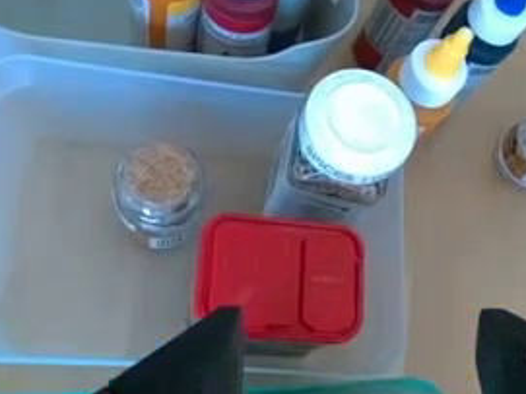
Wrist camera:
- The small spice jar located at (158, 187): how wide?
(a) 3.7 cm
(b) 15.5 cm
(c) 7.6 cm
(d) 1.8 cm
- a
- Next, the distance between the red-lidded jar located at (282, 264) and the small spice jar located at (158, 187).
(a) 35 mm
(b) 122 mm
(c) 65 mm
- c
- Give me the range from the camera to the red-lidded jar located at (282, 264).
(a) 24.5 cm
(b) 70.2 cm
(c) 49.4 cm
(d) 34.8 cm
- a
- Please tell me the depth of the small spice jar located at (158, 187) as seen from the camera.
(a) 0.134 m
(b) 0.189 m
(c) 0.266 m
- c
